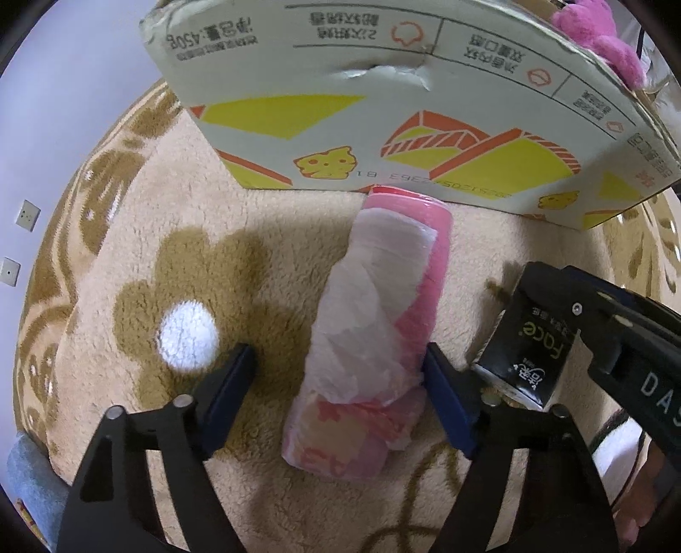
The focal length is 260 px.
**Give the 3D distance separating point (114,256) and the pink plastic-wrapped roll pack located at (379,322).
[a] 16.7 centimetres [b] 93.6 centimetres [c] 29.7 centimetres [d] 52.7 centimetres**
[a] 16.7 centimetres

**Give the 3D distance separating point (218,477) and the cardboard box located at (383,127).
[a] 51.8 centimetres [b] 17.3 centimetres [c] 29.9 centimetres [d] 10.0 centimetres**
[b] 17.3 centimetres

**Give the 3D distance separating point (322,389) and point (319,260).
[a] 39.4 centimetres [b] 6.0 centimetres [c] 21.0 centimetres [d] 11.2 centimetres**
[b] 6.0 centimetres

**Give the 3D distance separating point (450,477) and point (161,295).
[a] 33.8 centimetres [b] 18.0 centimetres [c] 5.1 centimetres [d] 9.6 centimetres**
[b] 18.0 centimetres

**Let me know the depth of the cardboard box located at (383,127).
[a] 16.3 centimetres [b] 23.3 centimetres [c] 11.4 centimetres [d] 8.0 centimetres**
[d] 8.0 centimetres

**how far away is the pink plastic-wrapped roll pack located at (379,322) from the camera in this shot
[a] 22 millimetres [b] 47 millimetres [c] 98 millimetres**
[c] 98 millimetres

